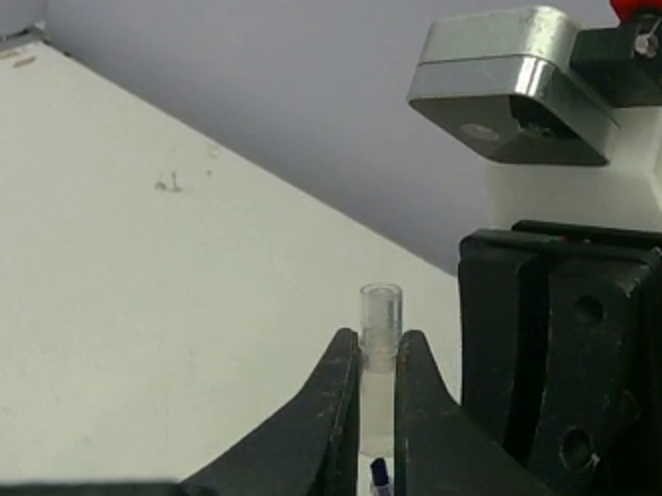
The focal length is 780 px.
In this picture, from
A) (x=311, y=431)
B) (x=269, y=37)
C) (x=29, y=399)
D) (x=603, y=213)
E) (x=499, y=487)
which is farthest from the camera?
(x=269, y=37)

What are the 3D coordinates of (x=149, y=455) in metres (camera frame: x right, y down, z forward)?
(-0.118, 0.137, 0.527)

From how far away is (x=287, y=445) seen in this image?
90 millimetres

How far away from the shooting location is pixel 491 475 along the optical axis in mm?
77

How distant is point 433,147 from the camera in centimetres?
76.3

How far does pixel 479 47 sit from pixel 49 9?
85.9 centimetres

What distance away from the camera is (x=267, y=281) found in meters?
0.686

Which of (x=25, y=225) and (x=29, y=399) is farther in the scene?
(x=25, y=225)

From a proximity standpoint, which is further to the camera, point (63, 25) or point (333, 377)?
point (63, 25)

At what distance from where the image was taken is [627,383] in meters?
0.176

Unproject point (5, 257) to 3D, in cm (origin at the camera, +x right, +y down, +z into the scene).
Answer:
(-24.9, 0.7, 63.1)

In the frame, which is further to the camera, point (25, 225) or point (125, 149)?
point (125, 149)

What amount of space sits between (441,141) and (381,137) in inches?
2.54

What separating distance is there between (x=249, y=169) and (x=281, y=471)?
2.421 ft

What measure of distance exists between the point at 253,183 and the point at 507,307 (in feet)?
2.007

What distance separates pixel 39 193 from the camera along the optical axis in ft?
2.289

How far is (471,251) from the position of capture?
20.8cm

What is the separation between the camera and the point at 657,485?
190 mm

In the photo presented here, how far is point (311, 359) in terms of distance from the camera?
62.7cm

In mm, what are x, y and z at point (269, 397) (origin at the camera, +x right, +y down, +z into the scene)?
(-45, 111, 587)

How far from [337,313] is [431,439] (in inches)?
23.16

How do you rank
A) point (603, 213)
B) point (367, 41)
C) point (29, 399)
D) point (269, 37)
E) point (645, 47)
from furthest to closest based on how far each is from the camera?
point (269, 37) → point (367, 41) → point (29, 399) → point (603, 213) → point (645, 47)

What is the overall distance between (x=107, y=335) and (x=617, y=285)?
487 mm
